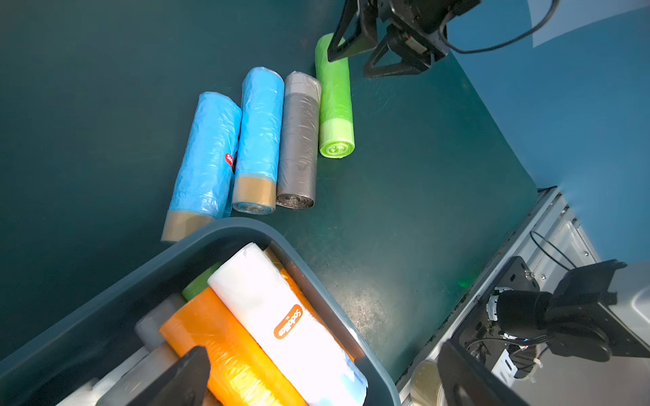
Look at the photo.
Question: Would you disagree or agree with calling it a mistake to say the blue roll near (208, 151) is left of the gripper from the camera's view?
Answer: disagree

Question: Suppose the blue roll near (208, 151) gets nudged to the left in the picture; would it end up more centred?
Answer: no

